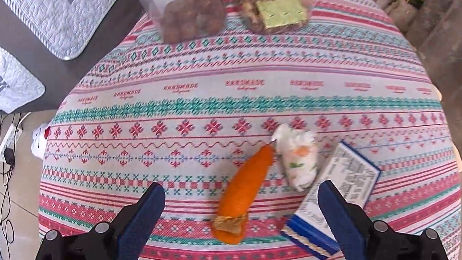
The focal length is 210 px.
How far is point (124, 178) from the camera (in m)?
0.18
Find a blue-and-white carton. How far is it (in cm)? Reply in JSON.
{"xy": [350, 177], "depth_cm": 16.6}
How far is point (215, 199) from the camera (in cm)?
17.8
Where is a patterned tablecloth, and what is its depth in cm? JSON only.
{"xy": [212, 96], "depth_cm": 21.3}
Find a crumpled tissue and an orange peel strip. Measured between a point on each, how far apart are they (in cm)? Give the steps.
Crumpled tissue: pixel (297, 156), depth ≈ 16.7 cm
Orange peel strip: pixel (246, 186), depth ≈ 16.0 cm
Gap across the image ≈ 4.9 cm
Depth gap = 16.7 - 16.0 = 0.7 cm
Straight-line distance = √(gap across the image² + depth gap²) = √(4.9² + 0.7²) = 4.9 cm
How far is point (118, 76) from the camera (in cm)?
24.2
